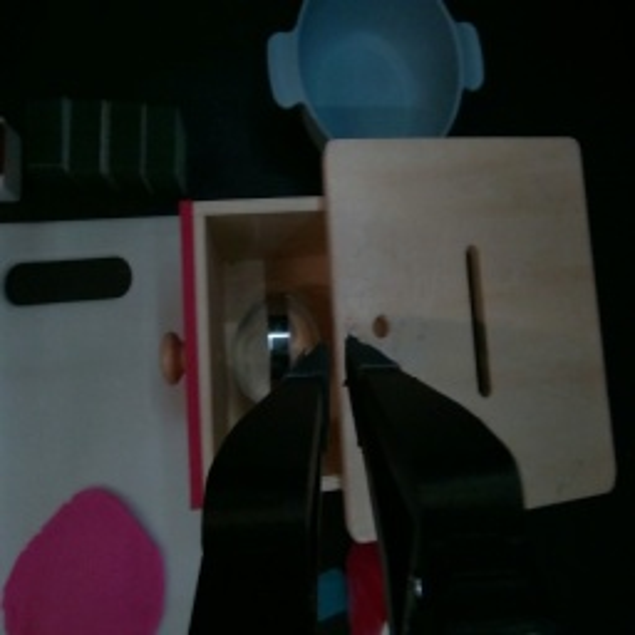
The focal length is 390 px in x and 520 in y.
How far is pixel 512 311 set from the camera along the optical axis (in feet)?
0.664

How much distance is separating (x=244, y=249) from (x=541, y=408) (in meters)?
0.187

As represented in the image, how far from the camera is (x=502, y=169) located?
209 mm

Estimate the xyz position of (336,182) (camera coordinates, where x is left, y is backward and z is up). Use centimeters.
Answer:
(-1.1, -19.3, 5.1)

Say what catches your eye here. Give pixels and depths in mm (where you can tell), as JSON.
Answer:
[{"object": "blue-grey bowl", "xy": [375, 60], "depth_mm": 316}, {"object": "round metal cutter", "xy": [274, 328]}]

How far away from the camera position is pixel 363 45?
314 millimetres

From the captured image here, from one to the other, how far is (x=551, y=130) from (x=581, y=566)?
11.14 inches

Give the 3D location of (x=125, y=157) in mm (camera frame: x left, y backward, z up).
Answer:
(124, -252, 79)

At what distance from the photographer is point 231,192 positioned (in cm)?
29.4

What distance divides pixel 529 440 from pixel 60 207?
1.042 feet

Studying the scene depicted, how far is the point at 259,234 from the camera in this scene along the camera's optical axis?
0.230 metres

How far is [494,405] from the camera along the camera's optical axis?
196 mm

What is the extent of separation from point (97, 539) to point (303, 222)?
0.206 m

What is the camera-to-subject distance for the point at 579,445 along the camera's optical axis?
0.666 feet

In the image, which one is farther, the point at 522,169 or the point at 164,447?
the point at 164,447

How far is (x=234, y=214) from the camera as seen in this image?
0.651ft

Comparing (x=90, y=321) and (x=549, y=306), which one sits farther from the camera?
(x=90, y=321)

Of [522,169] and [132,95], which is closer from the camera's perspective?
[522,169]
